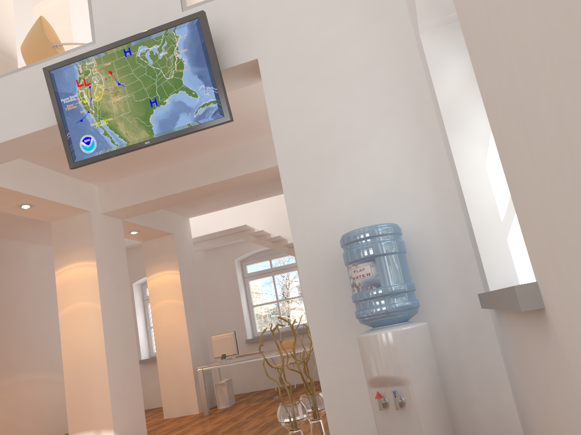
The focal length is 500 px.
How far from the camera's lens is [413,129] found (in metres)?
3.35

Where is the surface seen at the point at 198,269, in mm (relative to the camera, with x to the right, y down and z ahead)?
(-1926, 1103, 10575)

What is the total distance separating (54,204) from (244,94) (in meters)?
2.77

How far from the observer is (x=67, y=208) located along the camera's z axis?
6.29m

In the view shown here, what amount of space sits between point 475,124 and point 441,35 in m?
0.61

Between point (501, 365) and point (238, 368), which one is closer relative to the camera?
point (501, 365)

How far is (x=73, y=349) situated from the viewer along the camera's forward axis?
633 centimetres

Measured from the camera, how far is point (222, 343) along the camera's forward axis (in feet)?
27.0

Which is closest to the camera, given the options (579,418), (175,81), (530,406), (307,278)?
(579,418)

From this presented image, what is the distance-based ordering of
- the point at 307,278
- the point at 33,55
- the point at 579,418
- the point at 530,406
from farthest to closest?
the point at 33,55
the point at 307,278
the point at 530,406
the point at 579,418

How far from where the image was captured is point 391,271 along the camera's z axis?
2.83 meters

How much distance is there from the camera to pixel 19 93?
4320 millimetres

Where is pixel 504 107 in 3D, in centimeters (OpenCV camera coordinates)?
(59, -30, 139)

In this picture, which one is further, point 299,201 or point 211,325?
point 211,325

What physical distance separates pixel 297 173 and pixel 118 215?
14.0 ft

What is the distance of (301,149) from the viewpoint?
354 centimetres

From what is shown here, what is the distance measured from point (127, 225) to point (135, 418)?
2758mm

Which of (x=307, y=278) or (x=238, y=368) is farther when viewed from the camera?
(x=238, y=368)

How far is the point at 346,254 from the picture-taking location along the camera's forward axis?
296 cm

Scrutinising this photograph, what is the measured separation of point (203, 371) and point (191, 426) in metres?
1.76

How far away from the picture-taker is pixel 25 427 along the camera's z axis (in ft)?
26.3

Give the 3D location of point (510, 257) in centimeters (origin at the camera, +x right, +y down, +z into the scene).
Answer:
(121, 22, 277)

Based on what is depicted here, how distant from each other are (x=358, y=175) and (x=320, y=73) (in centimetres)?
81
